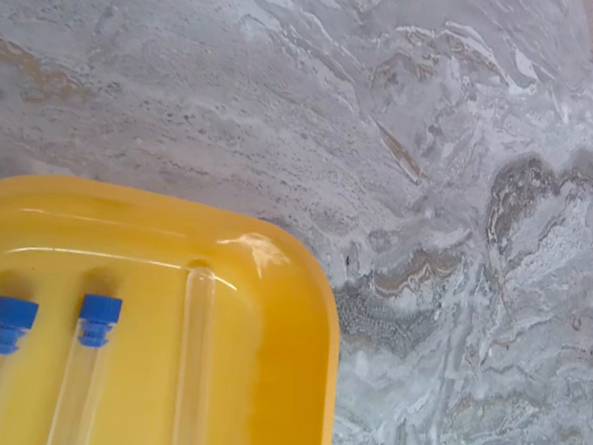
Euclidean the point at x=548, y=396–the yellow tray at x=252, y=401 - 27.3 cm
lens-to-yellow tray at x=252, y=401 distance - 28.6 cm
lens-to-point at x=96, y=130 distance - 27.8 cm
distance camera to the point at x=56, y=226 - 24.7 cm
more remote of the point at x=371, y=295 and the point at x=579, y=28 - The point at x=579, y=28
